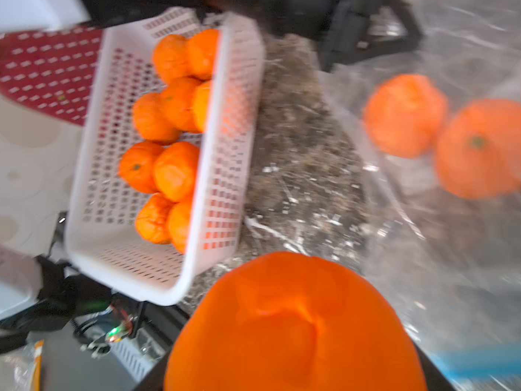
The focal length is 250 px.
The white basket at pixel [147, 270] stays where it is. Does the orange at pixel [407, 107] need to be moved left or right to reach it?
left
With the gripper camera view in mind, would the orange at pixel [407, 107] be wider than 4 inches? Return a boolean.
False
Up or down: where is the white basket at pixel [147, 270] in the image relative to the orange at pixel [407, 107]?
down
